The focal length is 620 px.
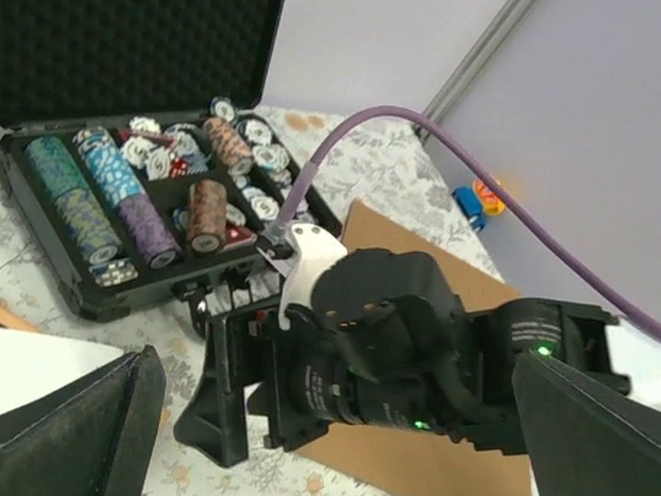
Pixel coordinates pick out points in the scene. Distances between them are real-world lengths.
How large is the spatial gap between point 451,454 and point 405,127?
611 millimetres

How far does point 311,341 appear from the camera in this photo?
1.316 feet

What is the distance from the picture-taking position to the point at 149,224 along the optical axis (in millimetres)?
610

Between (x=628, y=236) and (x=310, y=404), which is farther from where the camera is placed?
(x=628, y=236)

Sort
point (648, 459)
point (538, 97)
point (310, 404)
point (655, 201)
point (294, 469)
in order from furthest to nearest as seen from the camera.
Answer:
point (538, 97) > point (655, 201) > point (294, 469) > point (310, 404) > point (648, 459)

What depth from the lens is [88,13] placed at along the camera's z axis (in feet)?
2.022

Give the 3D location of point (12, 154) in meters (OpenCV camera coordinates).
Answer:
(-0.304, -0.089, 0.605)

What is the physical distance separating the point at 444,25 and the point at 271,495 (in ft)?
2.444

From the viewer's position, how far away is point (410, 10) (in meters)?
0.928

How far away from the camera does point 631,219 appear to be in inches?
34.30

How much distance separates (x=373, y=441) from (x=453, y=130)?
65.0 centimetres

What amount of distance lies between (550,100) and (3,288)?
797mm

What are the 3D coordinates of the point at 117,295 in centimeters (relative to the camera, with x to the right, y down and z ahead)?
(-19.1, 4.3, 56.2)

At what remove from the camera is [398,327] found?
318mm

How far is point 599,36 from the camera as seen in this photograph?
2.944 ft

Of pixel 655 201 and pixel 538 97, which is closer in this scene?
pixel 655 201

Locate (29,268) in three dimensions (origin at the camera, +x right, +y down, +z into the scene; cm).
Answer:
(-28.6, 2.0, 59.7)

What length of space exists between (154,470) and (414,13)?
2.390ft

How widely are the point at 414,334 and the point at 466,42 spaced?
2.700 ft

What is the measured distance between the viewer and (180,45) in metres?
0.709

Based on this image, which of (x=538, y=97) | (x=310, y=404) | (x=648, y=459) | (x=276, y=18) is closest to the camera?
(x=648, y=459)

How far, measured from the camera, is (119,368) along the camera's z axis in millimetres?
126
